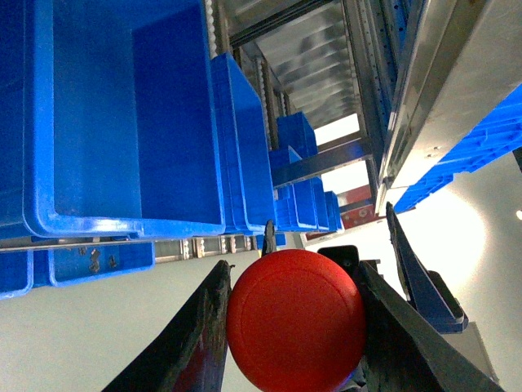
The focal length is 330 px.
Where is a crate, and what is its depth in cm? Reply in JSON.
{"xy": [241, 102], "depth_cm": 99.1}
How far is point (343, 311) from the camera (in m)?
0.083
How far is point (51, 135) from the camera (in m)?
0.273
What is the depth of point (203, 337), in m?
0.070
